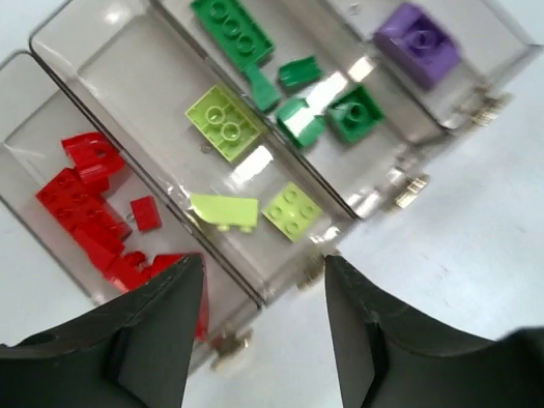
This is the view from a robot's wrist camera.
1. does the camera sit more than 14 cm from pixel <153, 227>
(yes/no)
Yes
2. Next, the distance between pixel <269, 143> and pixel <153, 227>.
About 10.9 cm, straight-line.
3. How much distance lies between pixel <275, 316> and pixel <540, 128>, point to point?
About 25.7 cm, straight-line.
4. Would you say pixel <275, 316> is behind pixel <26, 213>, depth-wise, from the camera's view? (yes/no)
Yes
